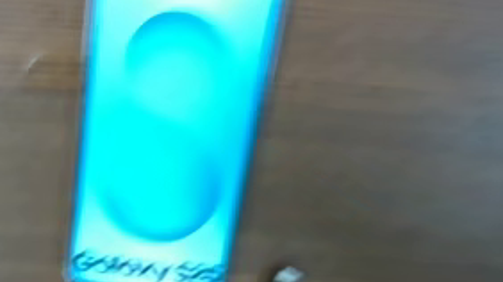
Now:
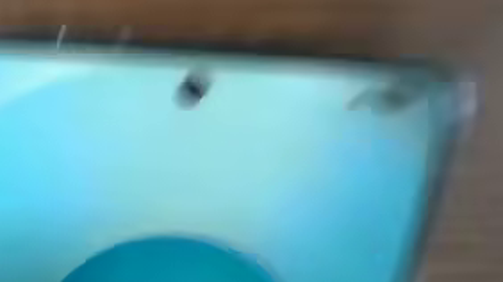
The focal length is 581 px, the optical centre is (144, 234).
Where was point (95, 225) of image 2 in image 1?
[152, 4]
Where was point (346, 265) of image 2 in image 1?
[247, 31]
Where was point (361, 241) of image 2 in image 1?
[253, 21]
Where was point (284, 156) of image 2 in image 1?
out of view
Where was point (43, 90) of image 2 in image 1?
out of view
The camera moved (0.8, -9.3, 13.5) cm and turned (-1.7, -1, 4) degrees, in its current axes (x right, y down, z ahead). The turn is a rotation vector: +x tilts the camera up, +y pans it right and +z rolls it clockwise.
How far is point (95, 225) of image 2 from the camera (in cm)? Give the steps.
Same point in image 1: (152, 4)
Lens distortion: small
Without the rotation = (152, 4) rotated by (1.7, 1, -4) degrees = (145, -17)
Parallax in y = -17 − 225 = -242 px
Pixels from centre = -17 − 234 = -251 px
Depth = (focal length × move down − pixels from centre × move ahead) ÷ parallax = (581 × (-9.3) − (-251) × 13.5) ÷ (-242) = (-5403.3 − (-3388.5)) ÷ (-242) = -2014.8 ÷ (-242) = 8.3 cm
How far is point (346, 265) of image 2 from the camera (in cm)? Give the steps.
Same point in image 1: (247, 31)
Lens distortion: small
Without the rotation = (247, 31) rotated by (1.7, 1, -4) degrees = (243, 4)
Parallax in y = 4 − 265 = -261 px
Pixels from centre = 4 − 234 = -230 px
Depth = (focal length × move down − pixels from centre × move ahead) ÷ parallax = (581 × (-9.3) − (-230) × 13.5) ÷ (-261) = (-5403.3 − (-3105)) ÷ (-261) = -2298.3 ÷ (-261) = 8.8 cm
